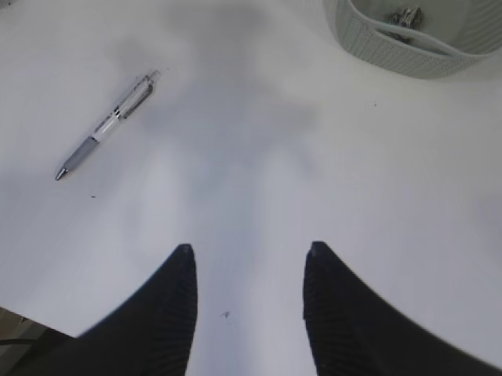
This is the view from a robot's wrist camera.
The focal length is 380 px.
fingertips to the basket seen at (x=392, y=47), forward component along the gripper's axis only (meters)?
About 0.25 m.
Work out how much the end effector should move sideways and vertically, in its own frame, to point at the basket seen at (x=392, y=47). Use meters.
Right 0.13 m; up 0.03 m.
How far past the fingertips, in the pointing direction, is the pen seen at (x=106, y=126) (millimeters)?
About 283 mm.
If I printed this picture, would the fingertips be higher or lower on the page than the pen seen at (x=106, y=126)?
Lower.
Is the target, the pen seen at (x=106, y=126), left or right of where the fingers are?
Left.
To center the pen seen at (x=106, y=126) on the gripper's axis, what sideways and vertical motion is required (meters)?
Left 0.14 m; down 0.05 m.
